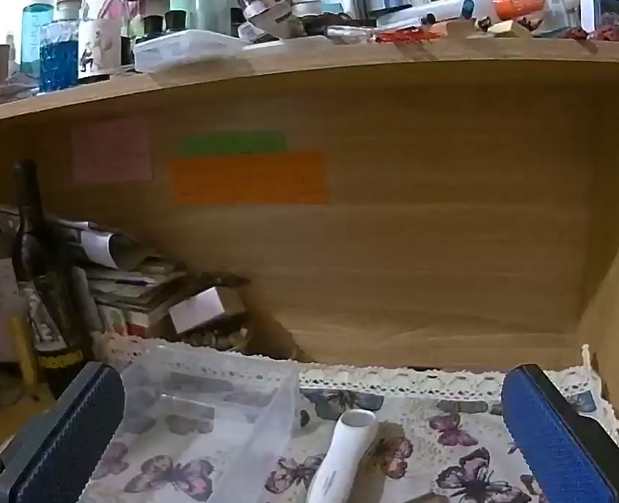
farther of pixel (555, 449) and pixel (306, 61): pixel (306, 61)
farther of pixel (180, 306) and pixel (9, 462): pixel (180, 306)
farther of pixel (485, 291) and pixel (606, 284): pixel (485, 291)
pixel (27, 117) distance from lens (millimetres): 432
